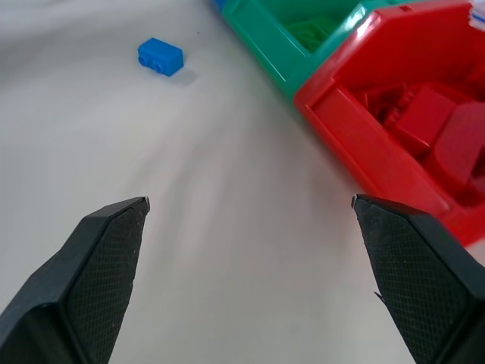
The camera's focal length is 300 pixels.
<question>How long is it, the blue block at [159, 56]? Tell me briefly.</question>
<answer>Approximately 1.4 inches.</answer>
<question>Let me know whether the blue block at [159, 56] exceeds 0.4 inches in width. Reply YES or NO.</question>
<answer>YES</answer>
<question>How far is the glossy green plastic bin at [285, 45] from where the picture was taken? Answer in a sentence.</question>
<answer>It's 8.0 inches away.</answer>
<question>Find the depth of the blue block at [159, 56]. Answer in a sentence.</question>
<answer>I'd estimate 9.0 inches.</answer>
